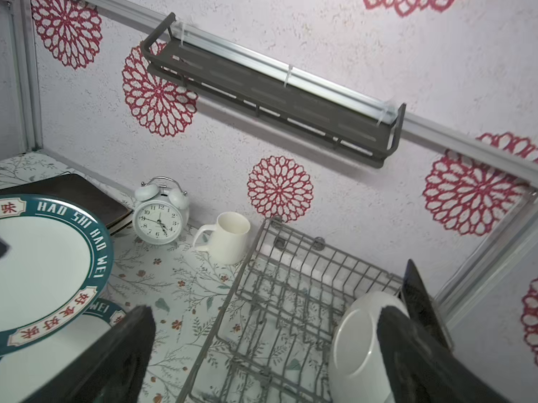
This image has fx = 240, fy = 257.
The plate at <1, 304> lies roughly 33.3 centimeters from the fingertips.
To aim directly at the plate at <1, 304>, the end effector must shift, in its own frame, down.
